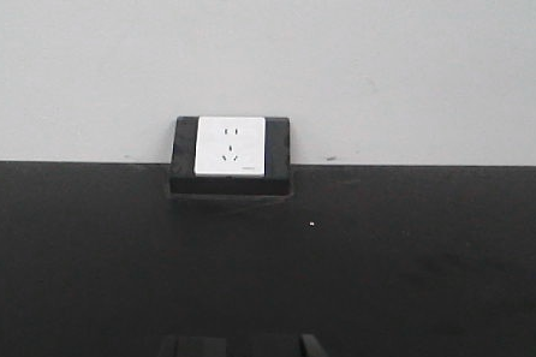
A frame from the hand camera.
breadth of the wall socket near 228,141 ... 9cm.
